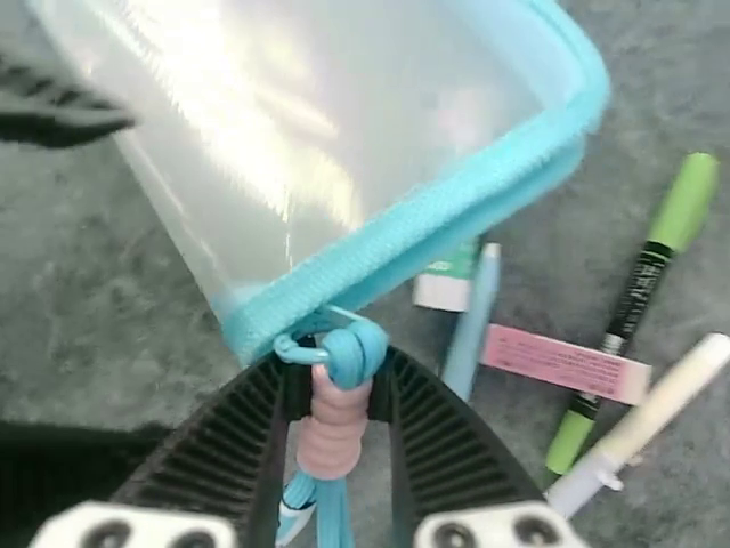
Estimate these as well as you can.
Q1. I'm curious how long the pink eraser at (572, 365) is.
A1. 5.9 cm

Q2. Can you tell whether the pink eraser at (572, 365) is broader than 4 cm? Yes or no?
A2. No

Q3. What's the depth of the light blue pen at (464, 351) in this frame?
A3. 19.5 cm

